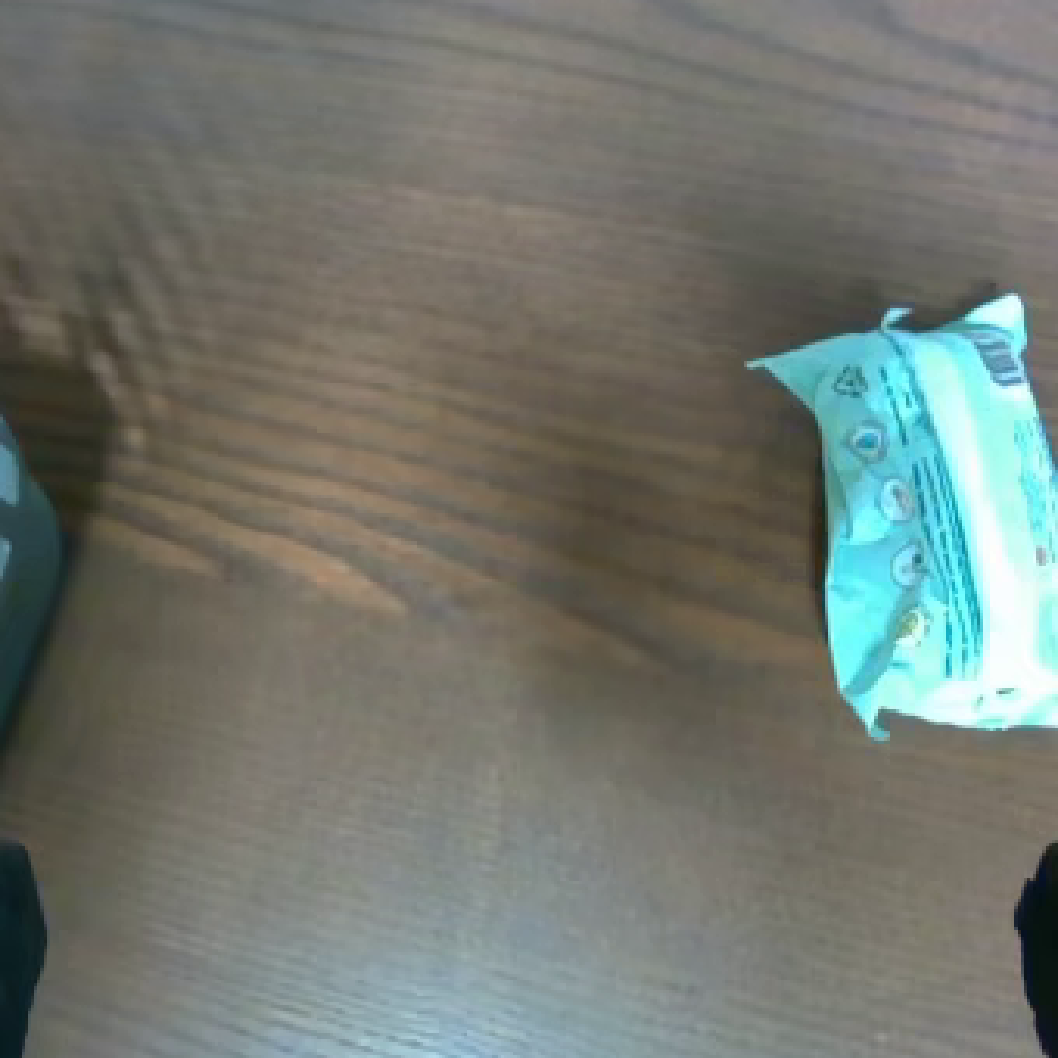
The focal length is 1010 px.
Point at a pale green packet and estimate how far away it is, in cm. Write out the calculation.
Position in the image: (969, 642)
Edges: (883, 325), (990, 728)
Size in pixels = √((990 − 883)² + (728 − 325)²) = 417 px
True size ≈ 10.9 cm
Distance = focal length × true size / size in pixels = 1010 × 10.9 / 417 = 26.4 cm
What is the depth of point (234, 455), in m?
0.319
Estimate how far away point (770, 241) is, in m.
0.323
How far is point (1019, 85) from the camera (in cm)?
33.2
